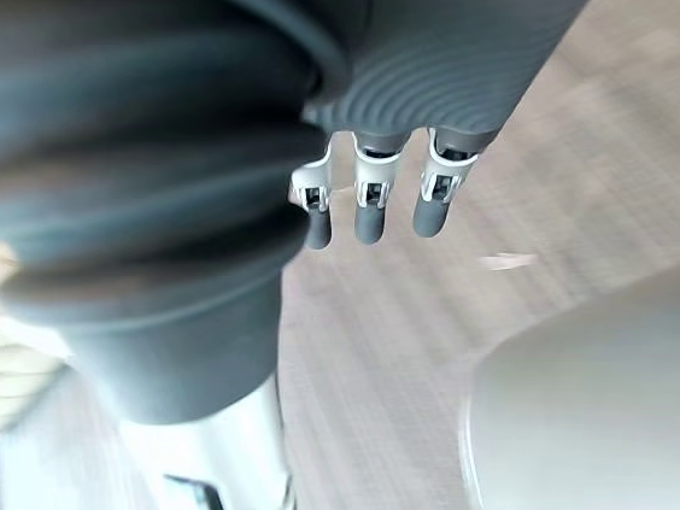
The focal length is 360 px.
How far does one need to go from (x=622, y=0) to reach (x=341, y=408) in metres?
0.806

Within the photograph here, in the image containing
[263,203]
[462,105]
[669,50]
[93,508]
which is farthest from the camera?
[93,508]

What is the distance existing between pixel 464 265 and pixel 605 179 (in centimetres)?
22.9

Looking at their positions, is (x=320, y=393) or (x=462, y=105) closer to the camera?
(x=462, y=105)

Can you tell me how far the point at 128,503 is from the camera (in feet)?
3.523

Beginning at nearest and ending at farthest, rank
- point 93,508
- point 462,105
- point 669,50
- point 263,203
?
point 263,203
point 462,105
point 669,50
point 93,508

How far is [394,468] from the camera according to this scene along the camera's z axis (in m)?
0.634

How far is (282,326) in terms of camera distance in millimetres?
819

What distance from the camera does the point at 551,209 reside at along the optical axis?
1.823ft

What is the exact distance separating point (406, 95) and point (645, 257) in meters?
0.564

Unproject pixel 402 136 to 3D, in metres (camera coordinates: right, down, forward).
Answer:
(0.022, -0.042, 0.134)

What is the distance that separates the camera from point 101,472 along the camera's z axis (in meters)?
1.179

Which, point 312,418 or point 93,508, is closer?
point 312,418

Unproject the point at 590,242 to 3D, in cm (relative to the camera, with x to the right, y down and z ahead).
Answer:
(35.6, -1.6, 52.2)

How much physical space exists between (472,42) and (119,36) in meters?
0.058

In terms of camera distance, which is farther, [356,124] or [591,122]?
[591,122]

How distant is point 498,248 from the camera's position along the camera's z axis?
23.27 inches

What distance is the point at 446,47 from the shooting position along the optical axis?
0.228 ft

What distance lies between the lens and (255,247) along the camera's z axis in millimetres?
60

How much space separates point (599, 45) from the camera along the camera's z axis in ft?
1.799

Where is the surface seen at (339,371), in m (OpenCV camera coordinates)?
(-0.001, 0.236, 0.723)

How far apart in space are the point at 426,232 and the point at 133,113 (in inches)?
6.46

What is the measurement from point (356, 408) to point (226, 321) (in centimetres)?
69.5
